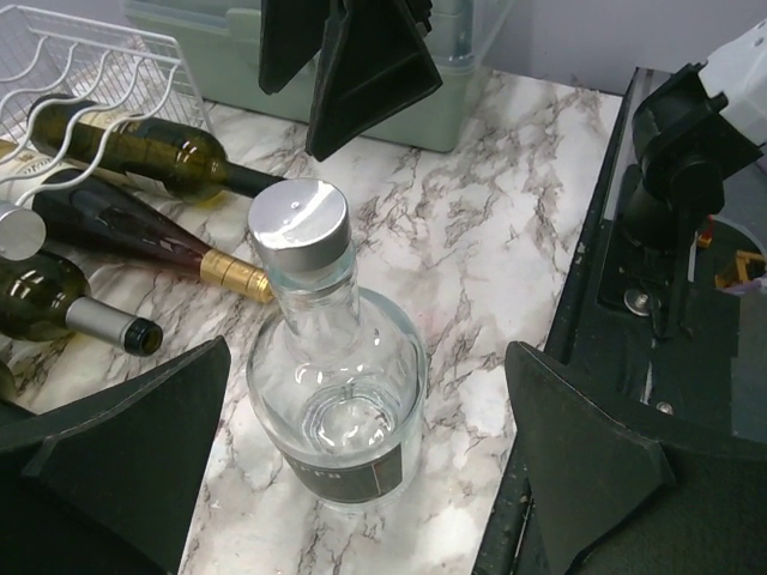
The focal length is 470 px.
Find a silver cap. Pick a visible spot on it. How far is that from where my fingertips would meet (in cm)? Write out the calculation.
Where the fingertips would meet: pixel (366, 353), depth ≈ 14.9 cm
Silver cap: pixel (300, 216), depth ≈ 14.9 cm
Ahead = object depth − fingertip depth = 14.9 − 14.9 = 0.0 cm
Right of the fingertips ≈ -2.1 cm
Down from the fingertips ≈ -4.3 cm
Total distance = √(ahead² + right² + down²) = √(0.0² + (-2.1)² + (-4.3)²) = 4.8 cm
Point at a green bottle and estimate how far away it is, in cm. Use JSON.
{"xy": [46, 302], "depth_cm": 35.6}
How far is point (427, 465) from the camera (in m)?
0.338
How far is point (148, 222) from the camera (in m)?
0.416
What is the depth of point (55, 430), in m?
0.078
